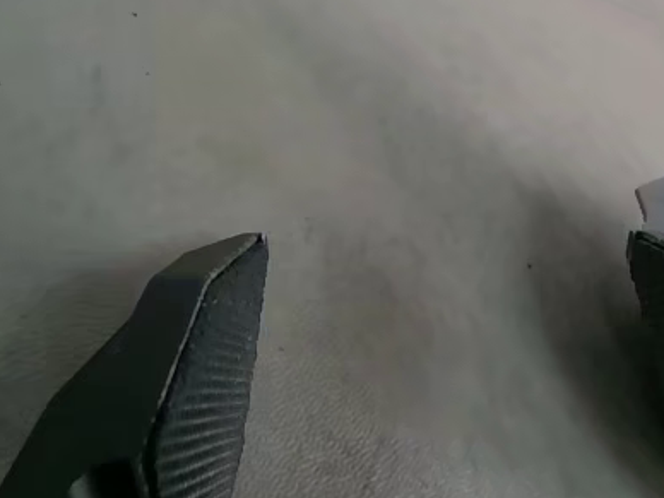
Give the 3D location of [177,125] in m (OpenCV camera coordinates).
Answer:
(-0.027, -0.021, 0.117)

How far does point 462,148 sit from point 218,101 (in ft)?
0.24

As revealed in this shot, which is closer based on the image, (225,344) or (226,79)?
(225,344)

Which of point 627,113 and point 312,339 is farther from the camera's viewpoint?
point 627,113

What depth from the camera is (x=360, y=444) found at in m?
0.11

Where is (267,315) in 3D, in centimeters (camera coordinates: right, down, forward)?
(-1.0, 1.0, 10.7)

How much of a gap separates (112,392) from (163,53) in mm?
76

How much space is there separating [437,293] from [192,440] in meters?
0.07

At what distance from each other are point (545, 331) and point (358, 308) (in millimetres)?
55

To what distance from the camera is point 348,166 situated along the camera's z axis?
14.0cm

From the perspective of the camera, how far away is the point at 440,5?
0.705 feet

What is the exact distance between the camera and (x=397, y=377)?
0.12 m

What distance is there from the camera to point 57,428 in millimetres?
64

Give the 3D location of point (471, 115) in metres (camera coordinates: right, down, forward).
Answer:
(0.039, -0.038, 0.186)

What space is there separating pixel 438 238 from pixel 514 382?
0.110ft

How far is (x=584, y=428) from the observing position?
0.14 m

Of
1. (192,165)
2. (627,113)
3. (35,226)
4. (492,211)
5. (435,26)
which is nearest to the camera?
(35,226)

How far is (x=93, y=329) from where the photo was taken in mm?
90

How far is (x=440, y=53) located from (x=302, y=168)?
0.09 meters

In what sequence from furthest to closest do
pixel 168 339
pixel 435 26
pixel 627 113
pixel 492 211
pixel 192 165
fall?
1. pixel 627 113
2. pixel 435 26
3. pixel 492 211
4. pixel 192 165
5. pixel 168 339

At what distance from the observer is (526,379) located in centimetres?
13.9

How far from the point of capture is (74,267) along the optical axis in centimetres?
9.3

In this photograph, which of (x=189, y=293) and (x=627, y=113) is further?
(x=627, y=113)
